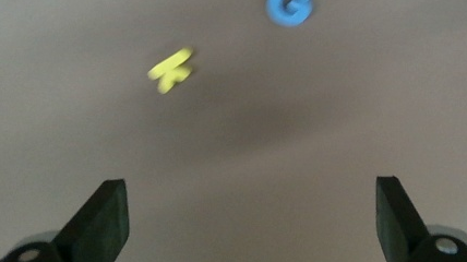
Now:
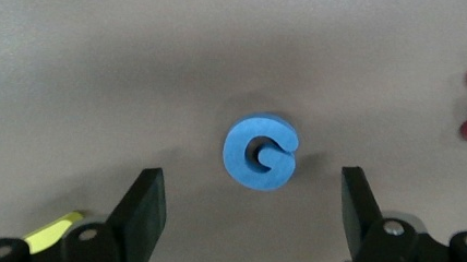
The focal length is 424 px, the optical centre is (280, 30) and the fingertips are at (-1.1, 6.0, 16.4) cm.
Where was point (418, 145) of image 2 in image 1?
out of view
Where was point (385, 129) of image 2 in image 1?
out of view
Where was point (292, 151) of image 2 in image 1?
out of view
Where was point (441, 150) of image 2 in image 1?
out of view
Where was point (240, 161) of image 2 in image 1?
[278, 10]
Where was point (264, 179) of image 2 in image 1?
[293, 18]
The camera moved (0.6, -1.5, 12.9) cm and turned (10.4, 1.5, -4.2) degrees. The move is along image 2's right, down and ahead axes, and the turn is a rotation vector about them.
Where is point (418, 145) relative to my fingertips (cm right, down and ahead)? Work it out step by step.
Same point in image 1: out of view, so can't triangulate
Estimated depth ~ 18.1 cm
Right of the camera = (x - centre x) * depth / focal length = (418 - 280) * 18.1 / 424 = 5.9 cm
Down from the camera = (y - centre y) * depth / focal length = (145 - 30) * 18.1 / 424 = 4.9 cm
From the fingertips = (right, down, depth) - fingertips = (5.9, 4.9, 18.1) - (-1.1, 6.0, 16.4) = (7.0, -1.1, 1.7) cm
Would the fingertips close on that exact spot? no
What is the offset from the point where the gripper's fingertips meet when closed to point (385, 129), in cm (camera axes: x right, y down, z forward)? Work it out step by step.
Same point in image 1: out of view, so can't triangulate
Estimated depth ~ 18.1 cm
Right of the camera = (x - centre x) * depth / focal length = (385 - 280) * 18.1 / 424 = 4.5 cm
Down from the camera = (y - centre y) * depth / focal length = (129 - 30) * 18.1 / 424 = 4.2 cm
From the fingertips = (right, down, depth) - fingertips = (4.5, 4.2, 18.1) - (-1.1, 6.0, 16.4) = (5.6, -1.8, 1.7) cm
Would the fingertips close on that exact spot? no
